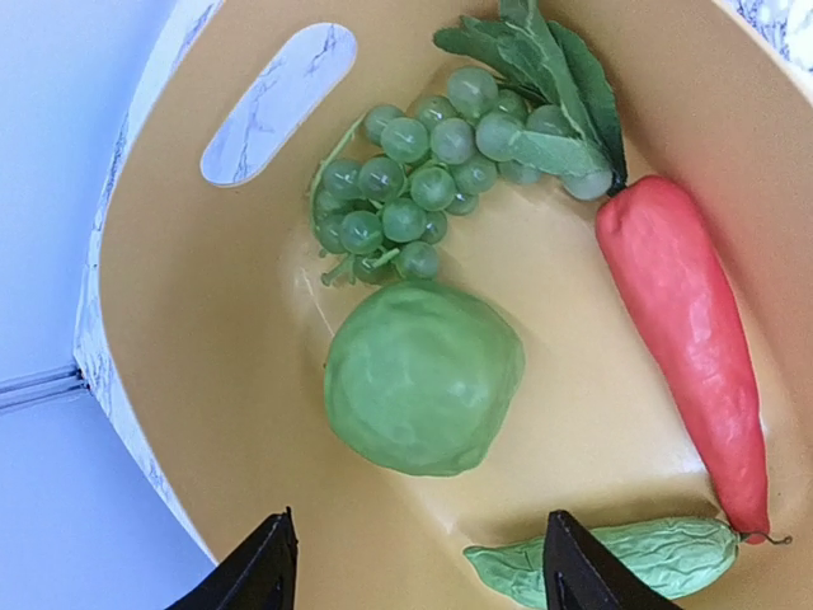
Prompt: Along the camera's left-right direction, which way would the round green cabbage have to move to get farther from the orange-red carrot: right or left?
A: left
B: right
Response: A

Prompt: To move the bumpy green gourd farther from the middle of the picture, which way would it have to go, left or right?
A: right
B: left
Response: A

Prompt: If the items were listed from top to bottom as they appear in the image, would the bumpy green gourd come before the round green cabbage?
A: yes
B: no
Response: B

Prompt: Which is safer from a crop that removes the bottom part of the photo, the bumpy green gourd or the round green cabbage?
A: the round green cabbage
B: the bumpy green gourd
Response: A

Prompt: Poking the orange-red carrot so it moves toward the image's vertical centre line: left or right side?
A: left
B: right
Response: B

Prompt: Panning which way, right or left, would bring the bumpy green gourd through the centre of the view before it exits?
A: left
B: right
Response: B

